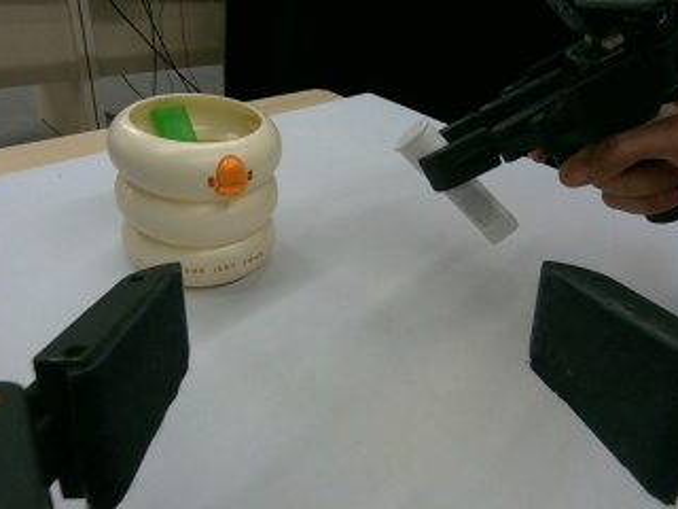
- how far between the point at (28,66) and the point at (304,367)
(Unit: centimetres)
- 163.4 centimetres
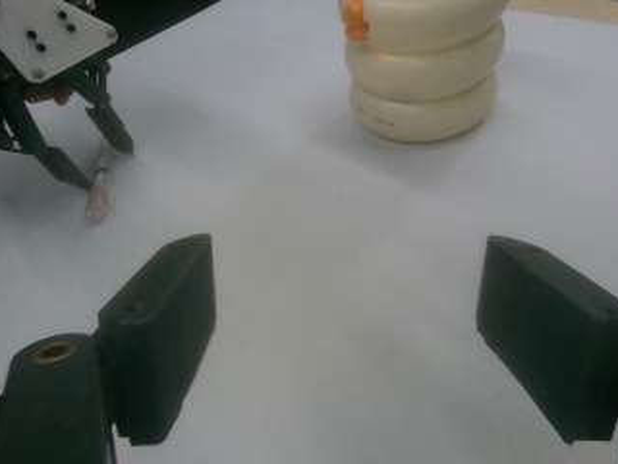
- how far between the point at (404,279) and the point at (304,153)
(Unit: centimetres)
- 13.1 centimetres
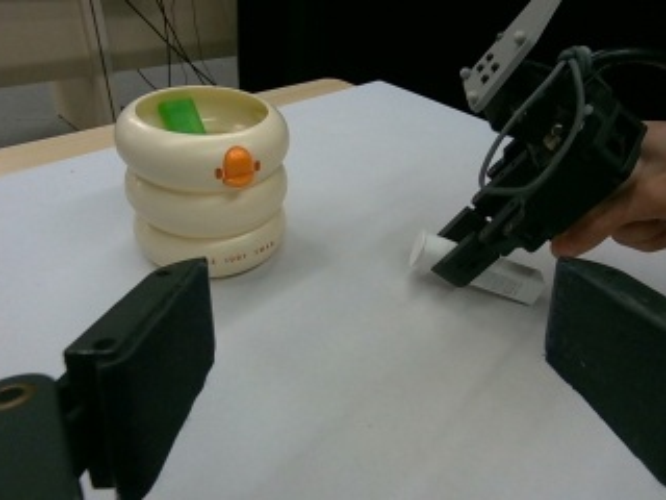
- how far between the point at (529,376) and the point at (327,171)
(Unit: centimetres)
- 25.8 centimetres
